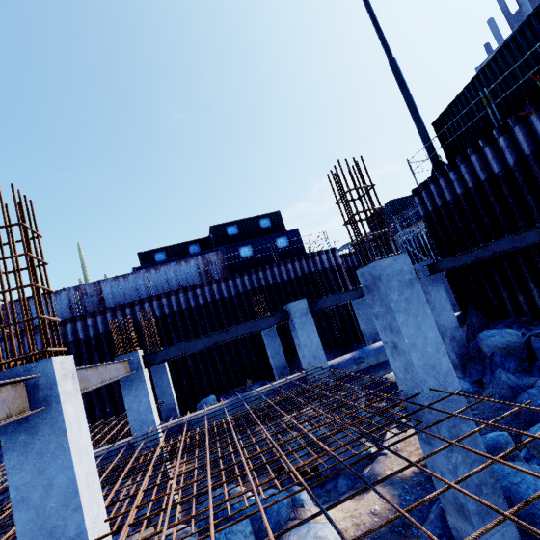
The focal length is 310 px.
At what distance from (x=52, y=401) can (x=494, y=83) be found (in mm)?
14719

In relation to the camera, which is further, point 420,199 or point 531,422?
point 420,199

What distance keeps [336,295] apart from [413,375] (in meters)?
5.67

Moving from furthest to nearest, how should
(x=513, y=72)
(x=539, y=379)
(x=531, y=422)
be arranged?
(x=513, y=72)
(x=539, y=379)
(x=531, y=422)

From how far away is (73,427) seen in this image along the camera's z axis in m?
3.57

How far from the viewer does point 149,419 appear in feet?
26.1

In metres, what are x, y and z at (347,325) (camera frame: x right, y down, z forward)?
(5.03, 3.62, 19.92)

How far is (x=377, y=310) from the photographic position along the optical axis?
4.96m

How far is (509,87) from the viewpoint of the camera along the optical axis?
10229mm

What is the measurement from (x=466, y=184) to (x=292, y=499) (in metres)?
11.4

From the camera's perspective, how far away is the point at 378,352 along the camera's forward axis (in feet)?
38.8

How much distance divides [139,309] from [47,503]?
50.2 ft

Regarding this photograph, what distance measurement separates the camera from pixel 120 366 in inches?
287

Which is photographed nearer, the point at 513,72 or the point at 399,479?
the point at 399,479

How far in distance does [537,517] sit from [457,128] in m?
13.0

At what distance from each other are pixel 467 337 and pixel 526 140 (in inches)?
284

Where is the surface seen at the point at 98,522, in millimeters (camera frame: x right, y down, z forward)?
(-1969, 2906, 3524)

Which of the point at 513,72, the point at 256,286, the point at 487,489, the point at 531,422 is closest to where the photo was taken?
the point at 487,489

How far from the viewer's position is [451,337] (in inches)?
409

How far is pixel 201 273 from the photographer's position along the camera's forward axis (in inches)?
836

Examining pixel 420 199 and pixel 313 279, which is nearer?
pixel 420 199

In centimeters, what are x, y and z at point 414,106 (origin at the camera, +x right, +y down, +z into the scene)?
(616, -697, 1325)

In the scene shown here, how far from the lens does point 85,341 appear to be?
16668 millimetres
